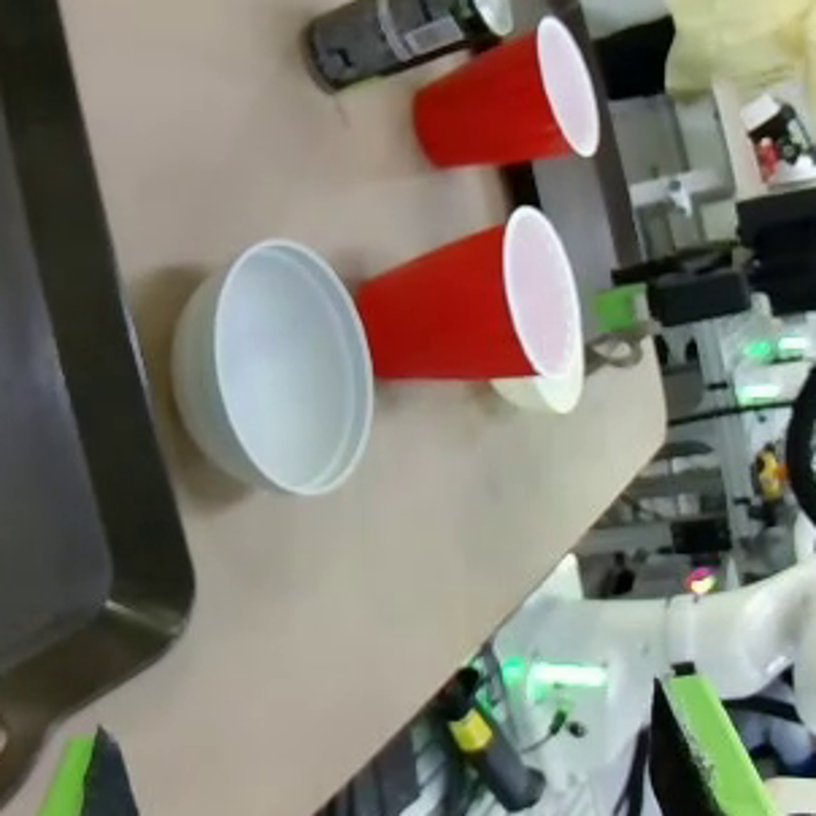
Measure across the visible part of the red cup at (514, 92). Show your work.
True size ≈ 11.7 cm
Edge pixels: (415, 103), (592, 84)
Size in pixels = √((592 − 415)² + (103 − 84)²) = 178 px
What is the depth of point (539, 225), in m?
0.506
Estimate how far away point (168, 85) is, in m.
0.447
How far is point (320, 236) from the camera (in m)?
0.536
